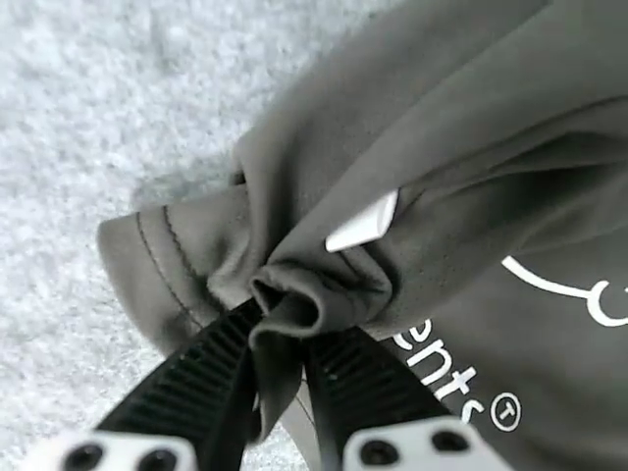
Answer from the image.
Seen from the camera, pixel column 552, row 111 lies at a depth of 11 centimeters.
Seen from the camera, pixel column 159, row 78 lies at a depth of 12 centimeters.
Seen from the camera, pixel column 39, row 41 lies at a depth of 11 centimeters.
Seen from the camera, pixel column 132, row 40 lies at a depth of 11 centimeters.
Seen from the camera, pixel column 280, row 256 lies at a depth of 12 centimeters.
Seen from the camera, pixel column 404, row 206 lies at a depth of 12 centimeters.
